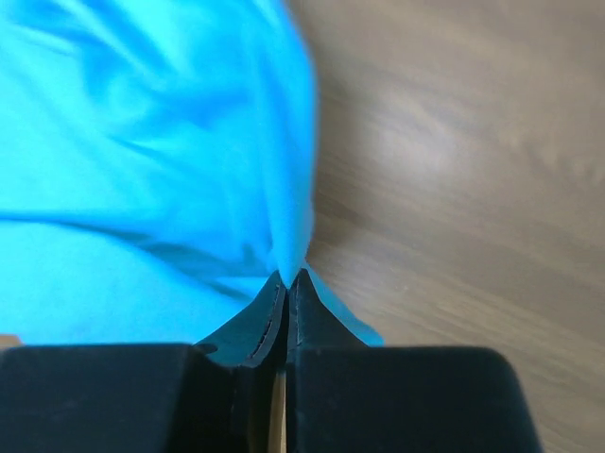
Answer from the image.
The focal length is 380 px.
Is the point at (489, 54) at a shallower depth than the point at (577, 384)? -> Yes
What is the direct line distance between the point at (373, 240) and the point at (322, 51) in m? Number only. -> 0.11
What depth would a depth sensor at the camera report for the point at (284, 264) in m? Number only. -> 0.14
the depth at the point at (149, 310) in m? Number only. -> 0.24
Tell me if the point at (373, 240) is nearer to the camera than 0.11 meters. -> No
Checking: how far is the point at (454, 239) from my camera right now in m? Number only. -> 0.22
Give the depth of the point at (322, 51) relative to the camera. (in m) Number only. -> 0.20
